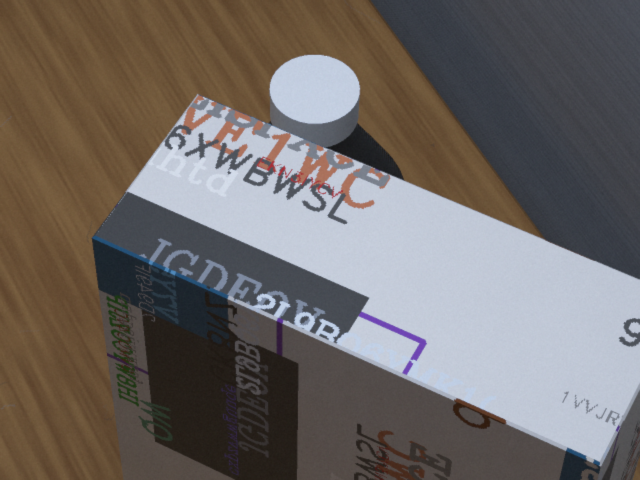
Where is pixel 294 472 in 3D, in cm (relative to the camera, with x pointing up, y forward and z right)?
(-7.5, 64.4, -0.8)

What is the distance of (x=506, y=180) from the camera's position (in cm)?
96.1

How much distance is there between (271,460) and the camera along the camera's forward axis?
2.118ft

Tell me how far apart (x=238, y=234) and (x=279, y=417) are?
0.210ft

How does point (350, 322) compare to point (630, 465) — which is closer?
point (350, 322)

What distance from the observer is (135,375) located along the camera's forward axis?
647 millimetres

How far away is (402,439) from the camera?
594 mm

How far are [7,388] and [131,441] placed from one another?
145mm

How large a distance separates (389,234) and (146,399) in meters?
0.113

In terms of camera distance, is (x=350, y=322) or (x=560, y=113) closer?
(x=350, y=322)

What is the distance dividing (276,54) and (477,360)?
38.1 centimetres

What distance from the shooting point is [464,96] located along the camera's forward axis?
0.969m

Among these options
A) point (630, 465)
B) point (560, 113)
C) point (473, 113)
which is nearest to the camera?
point (630, 465)

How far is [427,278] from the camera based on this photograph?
586 mm

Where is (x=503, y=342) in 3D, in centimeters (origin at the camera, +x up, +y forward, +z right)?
(-3.0, 57.3, 5.3)

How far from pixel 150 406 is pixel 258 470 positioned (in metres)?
0.042

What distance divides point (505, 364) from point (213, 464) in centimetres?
13.9

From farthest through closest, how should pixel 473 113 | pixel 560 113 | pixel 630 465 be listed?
pixel 473 113 → pixel 560 113 → pixel 630 465

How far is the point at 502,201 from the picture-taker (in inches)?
34.53

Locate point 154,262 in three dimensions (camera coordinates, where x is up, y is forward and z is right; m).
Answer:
(-0.007, 0.588, -0.049)

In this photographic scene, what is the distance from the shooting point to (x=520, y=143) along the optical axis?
36.59 inches

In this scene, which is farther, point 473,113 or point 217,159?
point 473,113

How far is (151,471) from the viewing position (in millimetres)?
697
